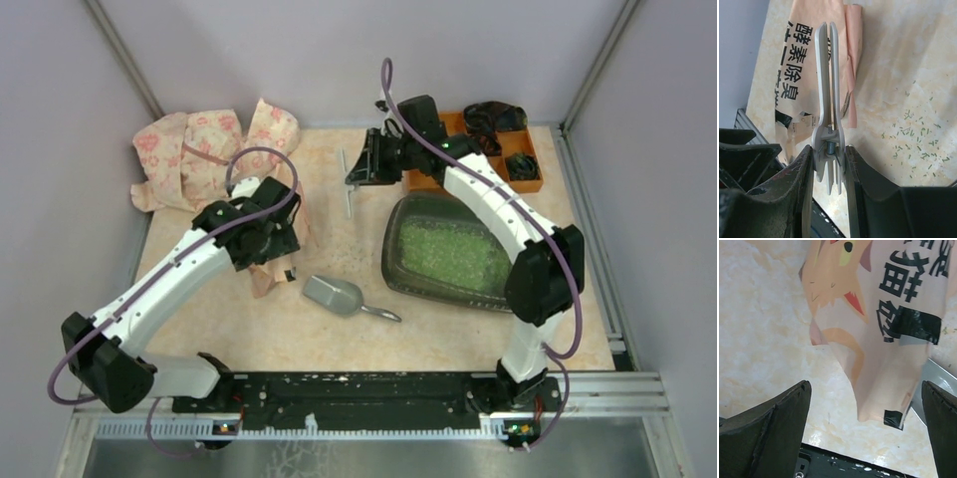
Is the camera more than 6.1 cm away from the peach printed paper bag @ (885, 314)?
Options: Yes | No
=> Yes
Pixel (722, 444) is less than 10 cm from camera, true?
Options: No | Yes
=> Yes
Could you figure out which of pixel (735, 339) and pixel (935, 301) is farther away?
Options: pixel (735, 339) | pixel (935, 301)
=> pixel (735, 339)
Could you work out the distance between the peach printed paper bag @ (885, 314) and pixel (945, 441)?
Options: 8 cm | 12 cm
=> 8 cm
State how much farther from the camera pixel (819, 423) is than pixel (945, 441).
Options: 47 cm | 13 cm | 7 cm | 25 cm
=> 25 cm
